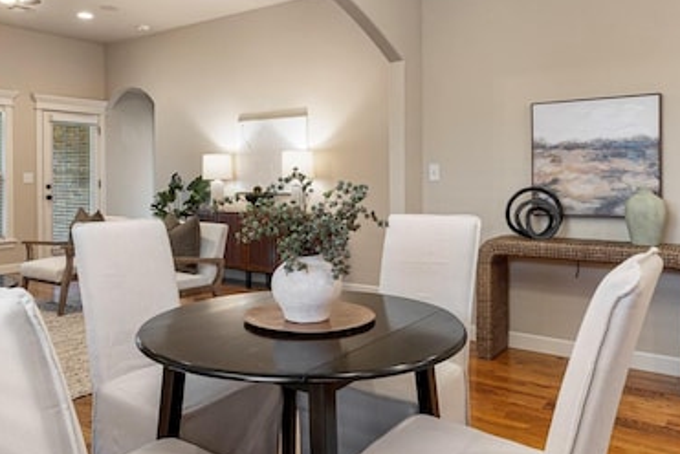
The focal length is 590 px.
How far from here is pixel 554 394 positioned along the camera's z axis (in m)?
3.20

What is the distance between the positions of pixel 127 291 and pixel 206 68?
4.85 meters

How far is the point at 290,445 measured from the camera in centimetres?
197

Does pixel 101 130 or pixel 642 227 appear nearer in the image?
pixel 642 227

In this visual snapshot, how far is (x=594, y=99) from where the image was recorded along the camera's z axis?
3588 mm

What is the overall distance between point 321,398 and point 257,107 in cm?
498

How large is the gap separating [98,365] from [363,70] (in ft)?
12.9

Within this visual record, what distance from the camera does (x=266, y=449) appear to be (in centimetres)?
210

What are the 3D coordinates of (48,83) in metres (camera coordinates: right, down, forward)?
(-3.54, -1.75, 6.94)

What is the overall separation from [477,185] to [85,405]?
2704mm

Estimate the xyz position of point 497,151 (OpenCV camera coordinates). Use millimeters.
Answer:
(1040, -513, 3948)

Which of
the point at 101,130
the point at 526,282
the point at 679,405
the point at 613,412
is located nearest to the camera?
the point at 613,412

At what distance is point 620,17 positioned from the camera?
138 inches

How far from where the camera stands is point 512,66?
152 inches

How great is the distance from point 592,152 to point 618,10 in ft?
2.82

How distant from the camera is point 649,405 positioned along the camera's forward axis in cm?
309

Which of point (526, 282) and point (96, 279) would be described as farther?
point (526, 282)

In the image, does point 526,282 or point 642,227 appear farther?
point 526,282

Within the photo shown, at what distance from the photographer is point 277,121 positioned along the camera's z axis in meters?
5.88

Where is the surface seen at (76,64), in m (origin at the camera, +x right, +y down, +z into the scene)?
(-3.33, -2.05, 7.20)

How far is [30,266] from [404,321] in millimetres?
4330

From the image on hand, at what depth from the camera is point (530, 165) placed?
3.83m

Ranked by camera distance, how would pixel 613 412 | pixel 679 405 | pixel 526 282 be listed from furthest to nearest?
pixel 526 282 → pixel 679 405 → pixel 613 412
